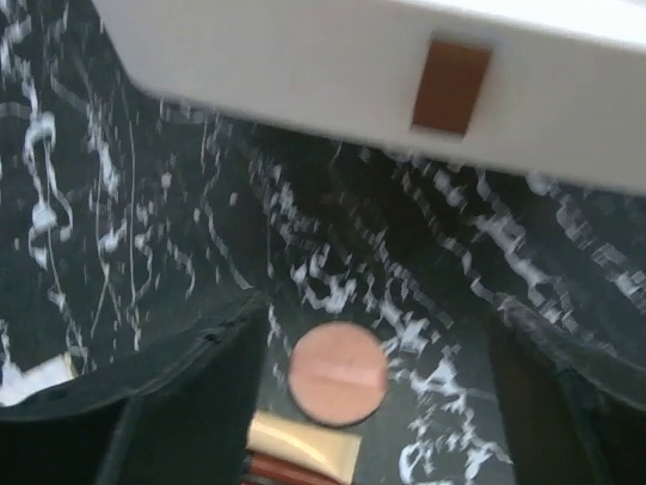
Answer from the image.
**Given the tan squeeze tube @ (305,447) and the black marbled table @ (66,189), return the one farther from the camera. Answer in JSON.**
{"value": "black marbled table"}

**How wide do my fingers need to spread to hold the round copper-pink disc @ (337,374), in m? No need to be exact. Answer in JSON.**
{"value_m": 0.06}

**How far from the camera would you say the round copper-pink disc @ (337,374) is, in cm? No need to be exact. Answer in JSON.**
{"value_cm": 31}

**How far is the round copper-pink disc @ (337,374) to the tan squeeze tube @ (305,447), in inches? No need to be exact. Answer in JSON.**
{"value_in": 2}

